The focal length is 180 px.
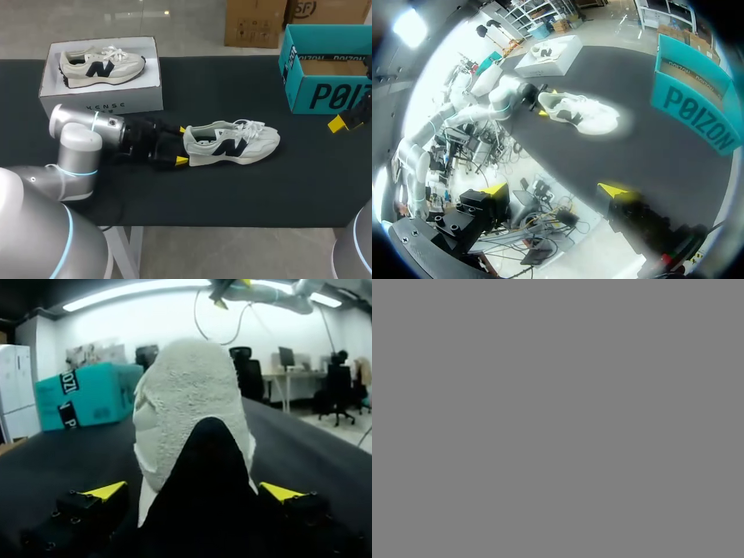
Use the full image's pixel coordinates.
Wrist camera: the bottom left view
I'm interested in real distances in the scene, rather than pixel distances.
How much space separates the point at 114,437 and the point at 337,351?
486.0 centimetres

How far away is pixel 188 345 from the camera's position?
0.086m

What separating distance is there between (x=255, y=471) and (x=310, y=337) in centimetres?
427.7

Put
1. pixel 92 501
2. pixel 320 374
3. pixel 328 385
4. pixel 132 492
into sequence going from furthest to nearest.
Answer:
pixel 320 374
pixel 328 385
pixel 132 492
pixel 92 501

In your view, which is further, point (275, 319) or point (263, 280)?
point (275, 319)

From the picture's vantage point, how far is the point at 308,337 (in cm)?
299.2

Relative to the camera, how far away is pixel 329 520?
0.046 meters

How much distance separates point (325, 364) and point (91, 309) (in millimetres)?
5012

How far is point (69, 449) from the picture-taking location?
28.7 cm

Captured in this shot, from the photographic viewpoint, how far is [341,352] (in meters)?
2.474

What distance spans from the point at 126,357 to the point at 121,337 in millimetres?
529

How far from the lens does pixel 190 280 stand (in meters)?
2.412

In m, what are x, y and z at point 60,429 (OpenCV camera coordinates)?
(-0.365, 0.034, 0.434)

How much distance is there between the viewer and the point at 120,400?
0.467 metres

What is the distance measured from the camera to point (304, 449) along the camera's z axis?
190mm

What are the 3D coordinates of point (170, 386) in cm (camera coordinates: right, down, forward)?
(-0.8, -1.5, 8.5)

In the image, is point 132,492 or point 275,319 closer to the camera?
point 132,492

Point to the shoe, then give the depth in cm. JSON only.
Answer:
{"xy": [189, 403], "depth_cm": 8.4}
